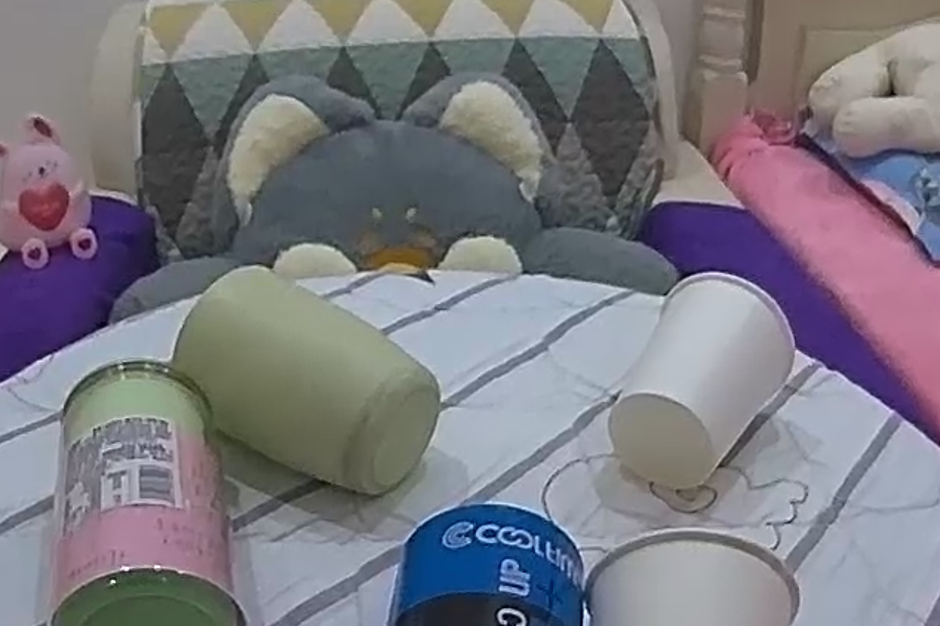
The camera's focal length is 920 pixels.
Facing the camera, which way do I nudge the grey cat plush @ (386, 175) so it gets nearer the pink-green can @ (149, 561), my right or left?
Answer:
right
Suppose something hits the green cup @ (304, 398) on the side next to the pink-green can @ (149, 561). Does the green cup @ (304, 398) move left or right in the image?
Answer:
right
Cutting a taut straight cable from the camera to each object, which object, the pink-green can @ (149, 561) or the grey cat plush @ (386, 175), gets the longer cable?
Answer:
the grey cat plush
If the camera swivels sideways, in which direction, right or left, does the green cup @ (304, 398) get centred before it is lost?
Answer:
left
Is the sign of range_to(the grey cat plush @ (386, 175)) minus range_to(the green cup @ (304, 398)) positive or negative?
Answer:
positive
